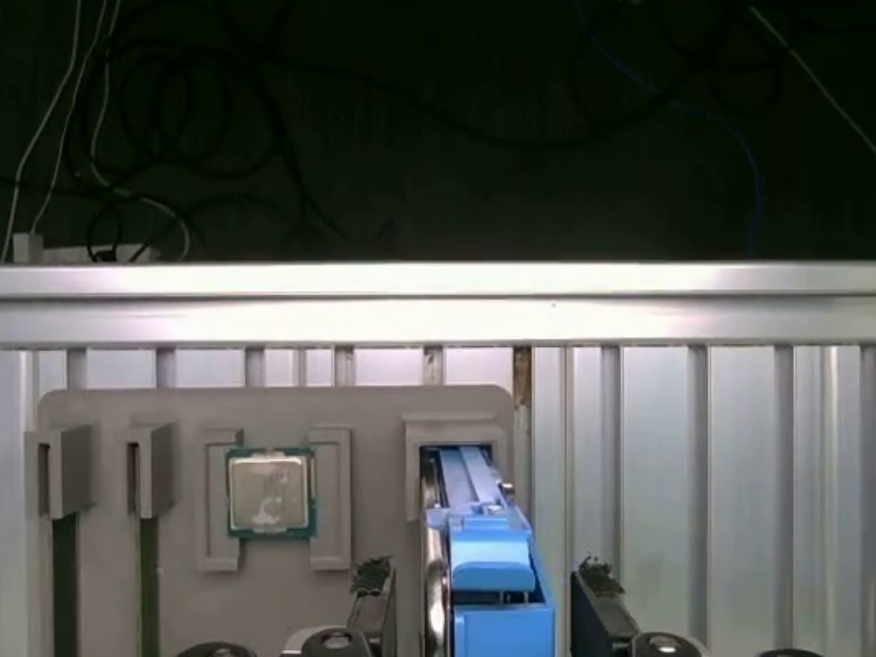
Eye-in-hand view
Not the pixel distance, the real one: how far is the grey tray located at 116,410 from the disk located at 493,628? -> 8.3 inches.
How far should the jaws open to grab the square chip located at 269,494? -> 1.4 inches.
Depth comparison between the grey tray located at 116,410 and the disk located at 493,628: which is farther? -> The grey tray.
